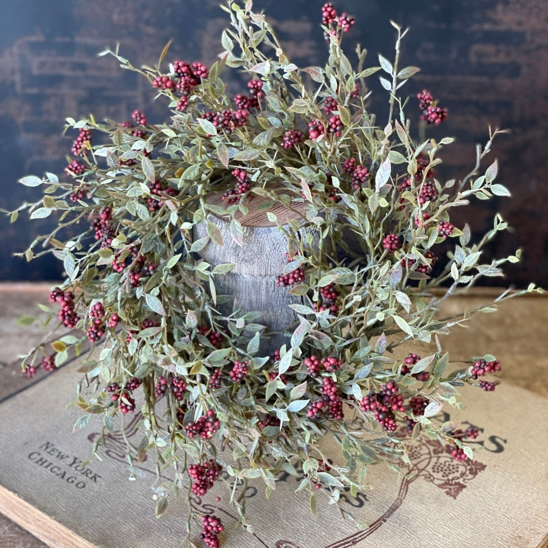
### Find the depth of the wooden pillar candle. Answer in a sentence.
From the lens, the wooden pillar candle is about 595 mm away.

### What's the front-to-back distance from the point at (121,305) to the point at (3,464), relative to the camera? Answer in a sentence.
Compared with the point at (121,305), the point at (3,464) is farther from the lens by 96 mm.

### Would you say the point at (198,75) lies more than 310 mm from where the camera is?
yes

### depth of the point at (321,201)
Answer in a sentence.
The point at (321,201) has a depth from the camera of 551 mm.

### Estimate the real-world distance between the point at (3,464) and the wooden pillar candle at pixel (255,265). Answer in a sentence.
Between the point at (3,464) and the wooden pillar candle at pixel (255,265), the distance is 240 mm.

